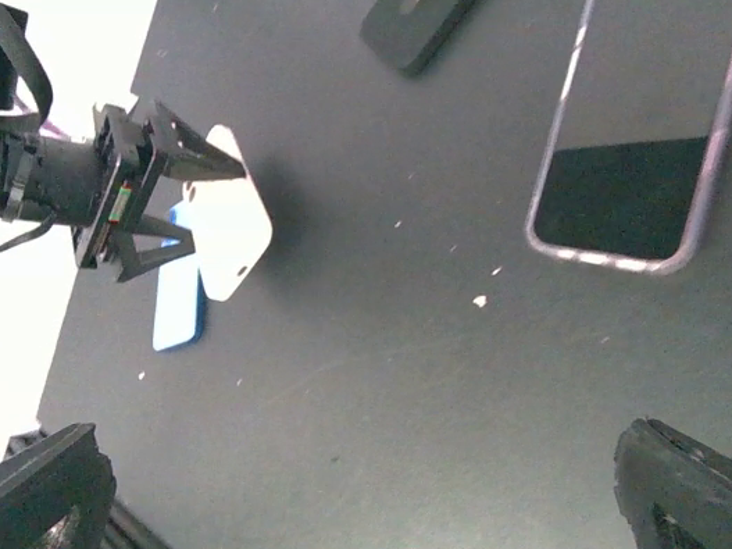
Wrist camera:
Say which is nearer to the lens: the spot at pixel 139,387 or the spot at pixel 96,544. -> the spot at pixel 96,544
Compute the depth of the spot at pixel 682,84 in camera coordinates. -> 24.0 centimeters
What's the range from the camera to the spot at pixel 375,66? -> 39.6 centimeters
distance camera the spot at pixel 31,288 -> 71.5 centimeters
